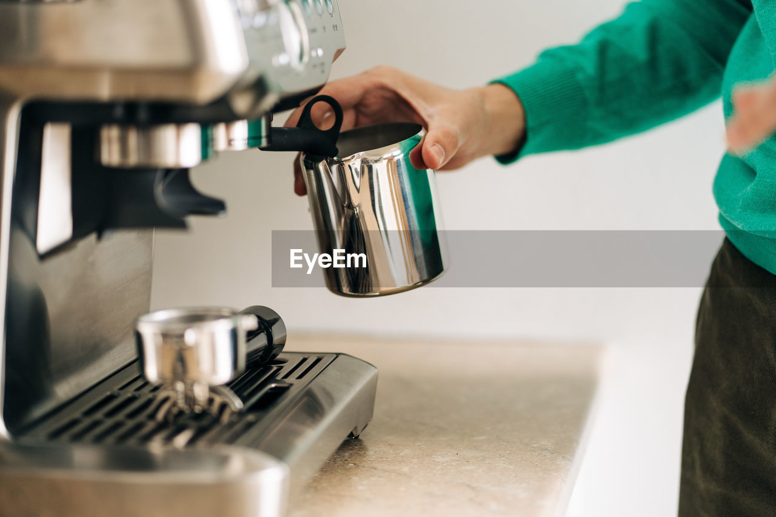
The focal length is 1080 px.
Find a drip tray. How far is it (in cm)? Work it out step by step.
Position in the image: (140, 405)
Edges: (19, 436), (369, 408)
Apparent size = sqrt((369 - 19)^2 + (436 - 408)^2) = 351 px
Real size: about 20.6 cm
Depth = focal length * real size / apparent size = 1080 * 20.6 / 351 = 63.4 cm
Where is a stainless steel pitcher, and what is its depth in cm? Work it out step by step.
Position in the image: (376, 211)
Edges: (337, 105), (393, 292)
Apparent size = sqrt((393 - 337)^2 + (292 - 105)^2) = 195 px
Real size: about 13.4 cm
Depth = focal length * real size / apparent size = 1080 * 13.4 / 195 = 74.2 cm
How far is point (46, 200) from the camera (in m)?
0.620
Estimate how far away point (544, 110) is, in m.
0.890
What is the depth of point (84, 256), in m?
0.662
